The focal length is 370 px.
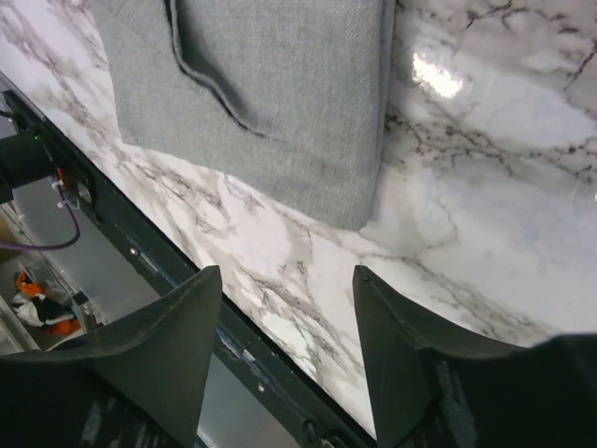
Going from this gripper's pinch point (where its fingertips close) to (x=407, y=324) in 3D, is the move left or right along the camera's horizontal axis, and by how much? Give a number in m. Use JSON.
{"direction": "right", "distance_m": 0.031}

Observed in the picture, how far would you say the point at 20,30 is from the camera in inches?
15.16

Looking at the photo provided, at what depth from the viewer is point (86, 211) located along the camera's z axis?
53.3 cm

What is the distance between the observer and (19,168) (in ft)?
1.50

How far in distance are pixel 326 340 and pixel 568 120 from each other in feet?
0.74

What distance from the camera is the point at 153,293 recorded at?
1.714 ft

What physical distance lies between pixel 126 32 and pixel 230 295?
24.3 centimetres

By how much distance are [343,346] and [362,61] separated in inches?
8.32

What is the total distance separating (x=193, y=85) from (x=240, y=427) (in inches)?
20.76

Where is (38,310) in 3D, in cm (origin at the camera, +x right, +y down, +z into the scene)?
(-139.4, 44.8, 192.2)

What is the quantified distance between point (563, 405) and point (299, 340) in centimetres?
30.4

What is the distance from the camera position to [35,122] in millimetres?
481

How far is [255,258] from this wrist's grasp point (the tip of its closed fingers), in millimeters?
162

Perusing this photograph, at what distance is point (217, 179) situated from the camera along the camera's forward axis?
0.938 ft

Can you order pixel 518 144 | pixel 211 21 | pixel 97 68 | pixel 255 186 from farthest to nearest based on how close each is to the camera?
pixel 97 68, pixel 255 186, pixel 211 21, pixel 518 144

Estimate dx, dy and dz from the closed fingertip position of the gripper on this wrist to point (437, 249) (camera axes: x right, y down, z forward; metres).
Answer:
(0.077, -0.007, 0.041)

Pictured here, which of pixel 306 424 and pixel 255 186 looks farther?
pixel 306 424

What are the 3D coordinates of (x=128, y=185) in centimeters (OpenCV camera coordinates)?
(-19.0, -4.5, 40.0)

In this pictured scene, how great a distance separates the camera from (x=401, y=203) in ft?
0.63

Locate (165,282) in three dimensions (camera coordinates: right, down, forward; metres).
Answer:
(-0.172, 0.072, 0.464)

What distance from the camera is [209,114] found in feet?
0.83

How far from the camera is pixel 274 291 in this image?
0.31m

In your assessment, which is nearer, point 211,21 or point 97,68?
point 211,21

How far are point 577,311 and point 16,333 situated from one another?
235.6 cm

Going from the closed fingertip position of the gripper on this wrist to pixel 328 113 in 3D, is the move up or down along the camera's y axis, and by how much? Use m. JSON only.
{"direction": "up", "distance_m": 0.079}

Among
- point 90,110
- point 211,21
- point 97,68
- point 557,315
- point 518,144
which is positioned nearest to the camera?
point 518,144

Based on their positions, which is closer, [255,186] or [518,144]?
[518,144]
